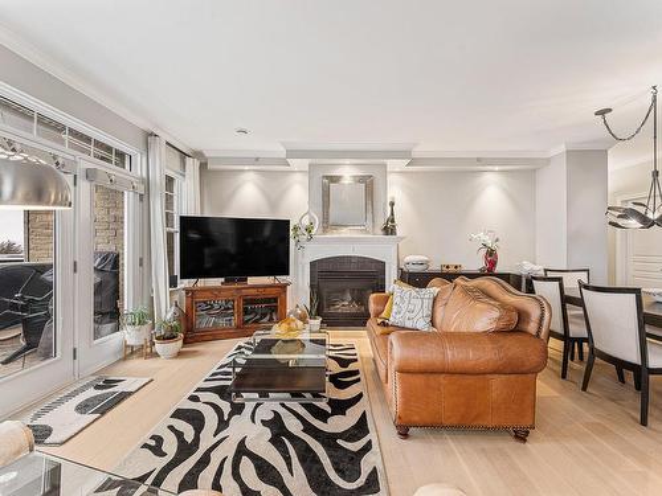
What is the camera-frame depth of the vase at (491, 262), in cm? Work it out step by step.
Opposite edges: (491, 248), (491, 273)
True size across the line of sight: about 38.3 cm
Apparent size = 273 - 248 = 25 px
Focal length: about 350 px
Depth = focal length * true size / apparent size = 350 * 38.3 / 25 = 536.2 cm
